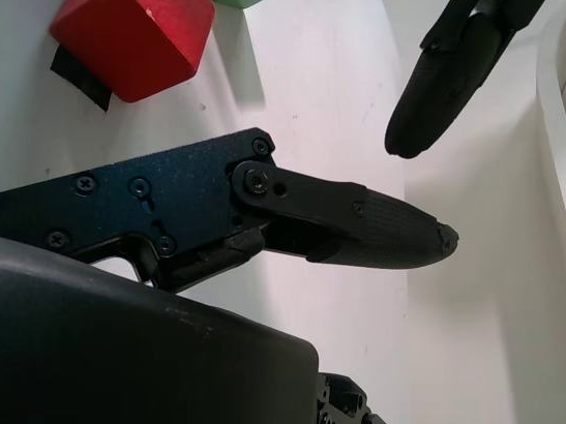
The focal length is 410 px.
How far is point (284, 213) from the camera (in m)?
0.09
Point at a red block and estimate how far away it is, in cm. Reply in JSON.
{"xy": [136, 42], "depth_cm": 16.5}
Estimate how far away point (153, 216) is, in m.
0.08
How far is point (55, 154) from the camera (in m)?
0.16
